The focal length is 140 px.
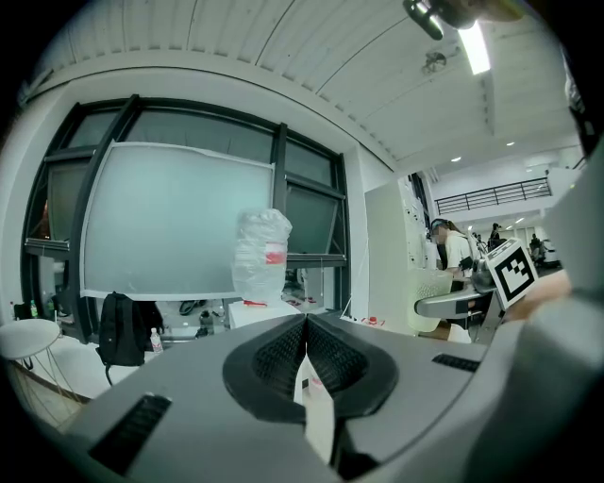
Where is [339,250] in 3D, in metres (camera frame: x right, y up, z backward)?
(0.440, -0.101, -1.753)

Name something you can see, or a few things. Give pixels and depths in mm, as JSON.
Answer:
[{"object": "dispenser", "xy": [260, 307], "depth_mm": 618}]

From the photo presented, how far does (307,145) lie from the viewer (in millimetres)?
1655

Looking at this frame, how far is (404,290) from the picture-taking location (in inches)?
43.97

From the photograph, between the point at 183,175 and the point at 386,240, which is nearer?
the point at 183,175

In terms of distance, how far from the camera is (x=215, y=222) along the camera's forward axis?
1.031 metres

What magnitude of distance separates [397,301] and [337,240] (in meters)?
0.983

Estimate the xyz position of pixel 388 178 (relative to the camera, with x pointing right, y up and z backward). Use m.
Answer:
(1.451, 1.100, -2.135)

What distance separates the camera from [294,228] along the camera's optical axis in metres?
1.432

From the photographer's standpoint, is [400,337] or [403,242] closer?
[400,337]

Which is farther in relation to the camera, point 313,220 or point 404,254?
point 313,220

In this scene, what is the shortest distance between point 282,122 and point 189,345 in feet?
6.357

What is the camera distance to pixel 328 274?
1.910 meters

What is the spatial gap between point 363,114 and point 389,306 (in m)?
2.345

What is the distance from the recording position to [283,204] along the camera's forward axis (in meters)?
1.284

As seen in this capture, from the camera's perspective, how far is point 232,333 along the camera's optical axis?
0.241 feet

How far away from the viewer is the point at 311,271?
6.681 feet

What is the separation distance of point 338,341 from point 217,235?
120.0 centimetres
